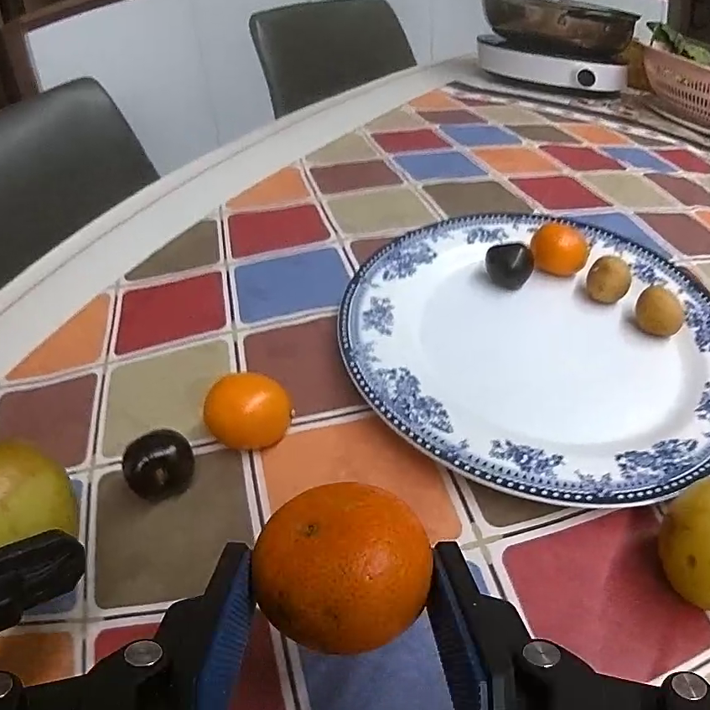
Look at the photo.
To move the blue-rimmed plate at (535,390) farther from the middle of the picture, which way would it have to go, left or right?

right

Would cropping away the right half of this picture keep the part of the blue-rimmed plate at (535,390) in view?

no

